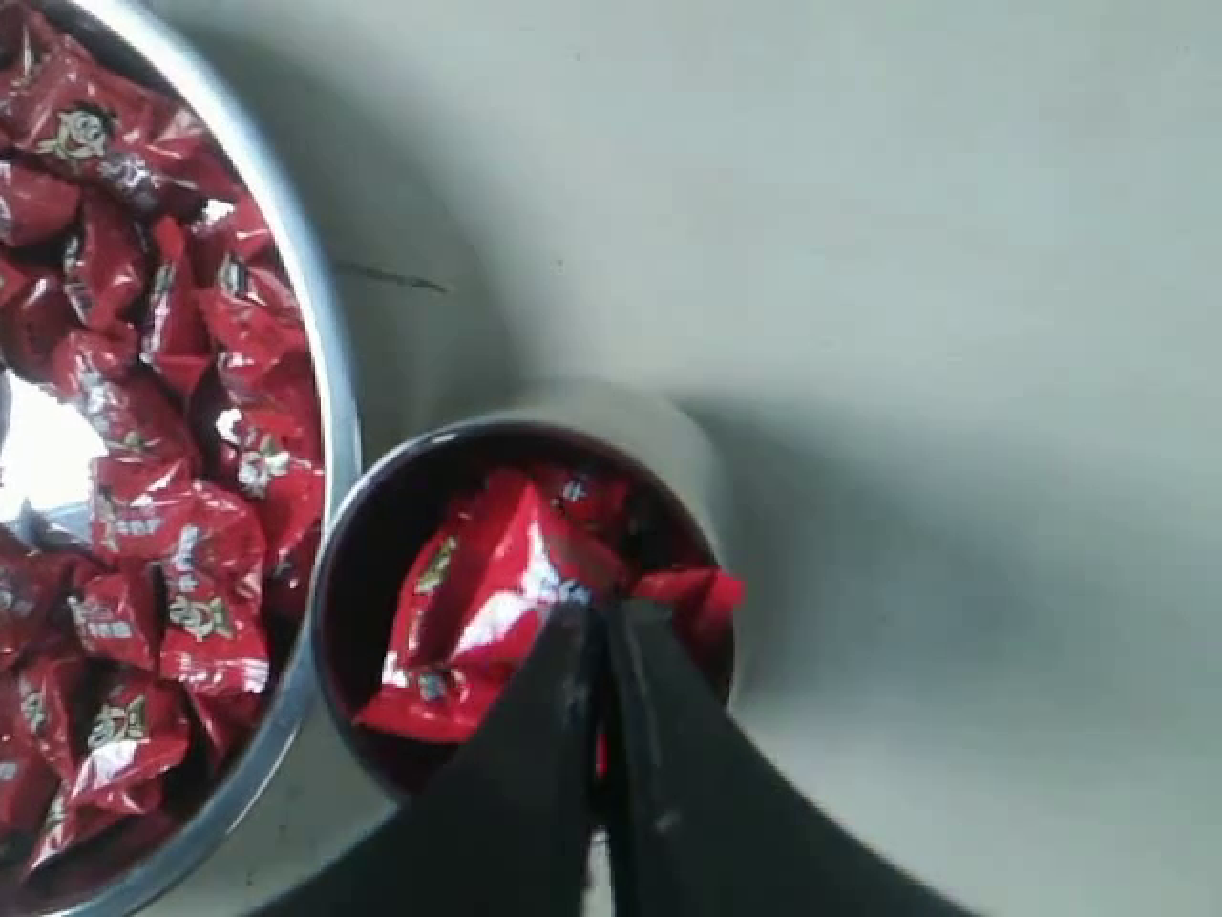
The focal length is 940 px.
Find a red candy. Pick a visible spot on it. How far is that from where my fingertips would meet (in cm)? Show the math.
Where the fingertips would meet: pixel (604, 668), depth ≈ 12.0 cm
Red candy: pixel (138, 740), depth ≈ 21.4 cm
Ahead = object depth − fingertip depth = 21.4 − 12.0 = 9.4 cm
Right of the fingertips ≈ -10.5 cm
Down from the fingertips ≈ 4.0 cm
Straight-line distance = √(ahead² + right² + down²) = √(9.4² + (-10.5)² + 4.0²) = 14.6 cm
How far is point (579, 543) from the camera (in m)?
0.145
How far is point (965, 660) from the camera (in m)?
0.208
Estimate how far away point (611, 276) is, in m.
0.214
